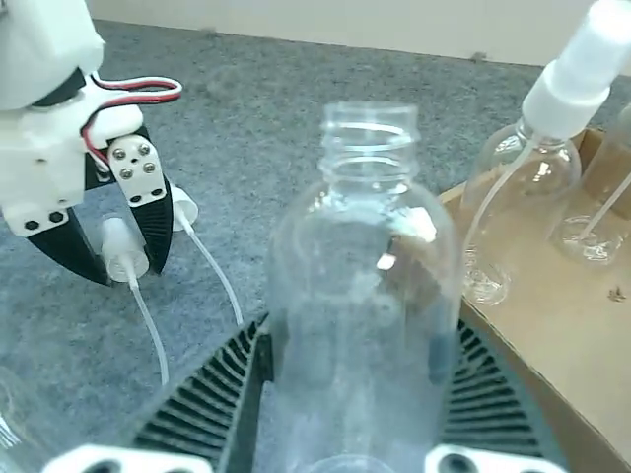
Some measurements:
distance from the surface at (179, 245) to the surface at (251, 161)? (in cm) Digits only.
8.8

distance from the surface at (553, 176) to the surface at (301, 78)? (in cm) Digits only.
28.0

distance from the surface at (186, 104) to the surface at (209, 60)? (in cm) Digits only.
7.6

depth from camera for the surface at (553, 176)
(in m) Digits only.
0.173

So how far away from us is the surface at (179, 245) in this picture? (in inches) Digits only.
10.7

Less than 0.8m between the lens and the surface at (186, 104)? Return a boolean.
true

